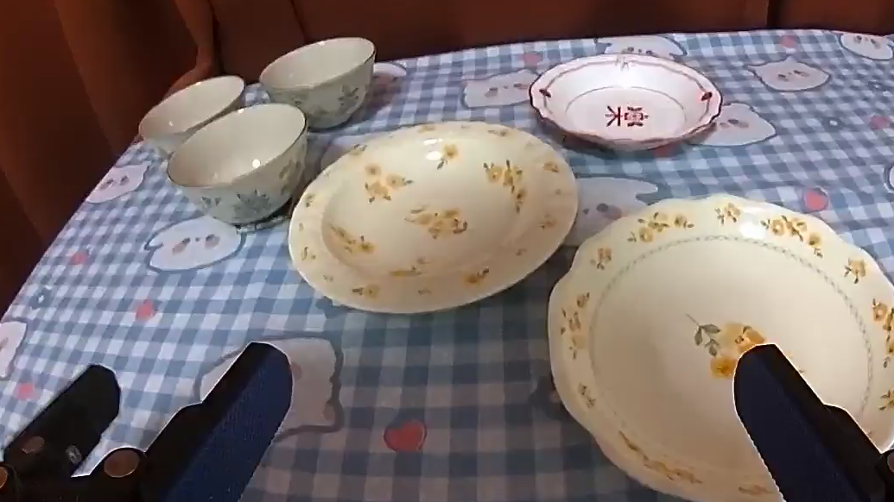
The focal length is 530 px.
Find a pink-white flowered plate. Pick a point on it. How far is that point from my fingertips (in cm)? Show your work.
Where the fingertips would meet: pixel (517, 344), depth ≈ 12.9 cm
Pink-white flowered plate: pixel (624, 102), depth ≈ 51.1 cm
Ahead = object depth - fingertip depth = 51.1 - 12.9 = 38.2 cm
Right of the fingertips ≈ 11.0 cm
Down from the fingertips ≈ -13.1 cm
Total distance = √(ahead² + right² + down²) = √(38.2² + 11.0² + (-13.1)²) = 41.9 cm
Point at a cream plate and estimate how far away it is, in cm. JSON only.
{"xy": [657, 308], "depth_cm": 30.8}
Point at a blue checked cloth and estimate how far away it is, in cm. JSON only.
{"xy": [427, 495], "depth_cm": 23.5}
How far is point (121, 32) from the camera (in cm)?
56.6
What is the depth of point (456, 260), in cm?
35.0
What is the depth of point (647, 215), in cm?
33.5
